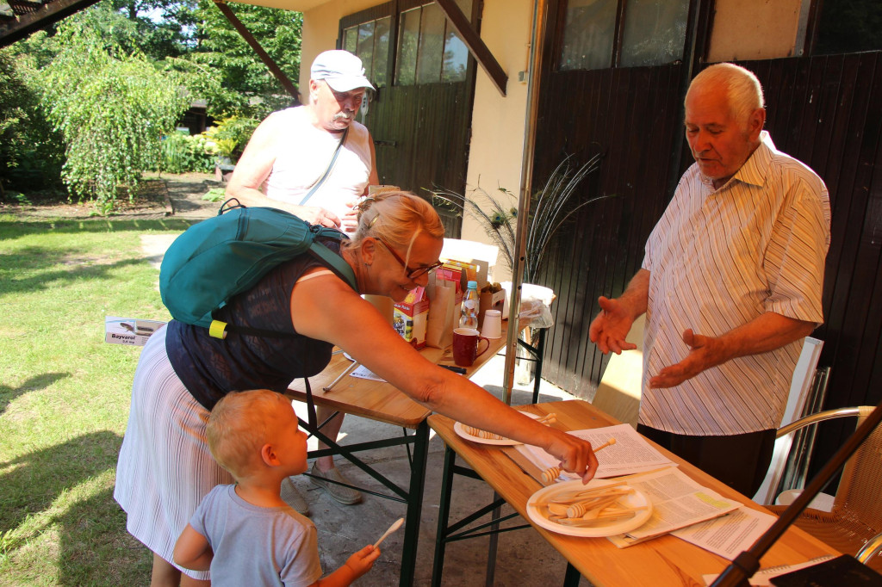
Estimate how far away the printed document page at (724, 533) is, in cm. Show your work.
Endpoints: (671, 533), (776, 518)
Real size ≈ 24.0 cm
Size in the image = √((776 - 671)² + (533 - 518)²) = 106 px
Focal length ≈ 620 px
Depth = focal length × real size / size in the image = 620 × 24.0 / 106 = 140.4 cm
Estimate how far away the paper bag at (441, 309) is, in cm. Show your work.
Endpoints: (442, 279), (440, 349)
Real size ≈ 31.6 cm
Size in the image = √((442 - 440)² + (349 - 279)²) = 70 px
Depth = focal length × real size / size in the image = 620 × 31.6 / 70 = 279.9 cm
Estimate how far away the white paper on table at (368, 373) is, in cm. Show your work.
Endpoints: (349, 374), (385, 381)
Real size ≈ 14.6 cm
Size in the image = √((385 - 349)² + (381 - 374)²) = 37 px
Depth = focal length × real size / size in the image = 620 × 14.6 / 37 = 244.6 cm
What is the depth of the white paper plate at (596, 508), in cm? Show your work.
Endpoints: (526, 508), (651, 508)
Real size ≈ 29.2 cm
Size in the image = 651 - 526 = 125 px
Depth = focal length × real size / size in the image = 620 × 29.2 / 125 = 144.8 cm
